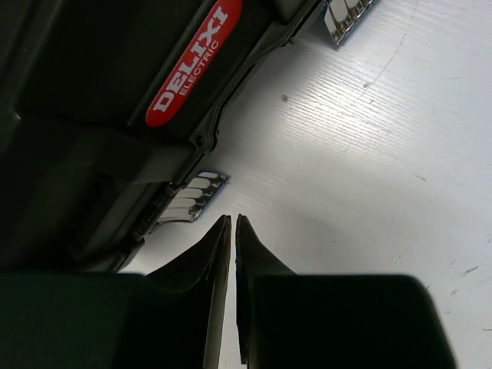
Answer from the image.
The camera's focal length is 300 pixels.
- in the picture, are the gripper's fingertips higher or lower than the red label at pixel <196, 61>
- Lower
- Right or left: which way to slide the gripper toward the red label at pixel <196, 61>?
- Left
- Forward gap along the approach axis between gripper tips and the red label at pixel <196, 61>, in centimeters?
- 6.8cm
